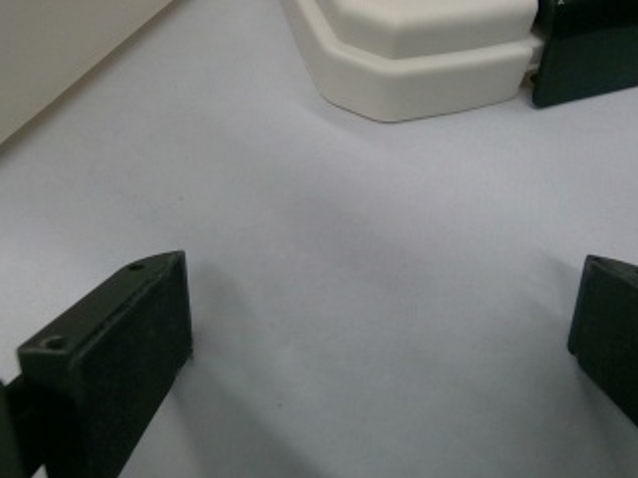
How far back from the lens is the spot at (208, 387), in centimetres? 10
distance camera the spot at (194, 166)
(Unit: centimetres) 12
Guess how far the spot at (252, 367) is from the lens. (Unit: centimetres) 10
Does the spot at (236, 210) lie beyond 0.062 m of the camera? yes
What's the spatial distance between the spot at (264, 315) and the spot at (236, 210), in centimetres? 3
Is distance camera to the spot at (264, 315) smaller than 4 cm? no
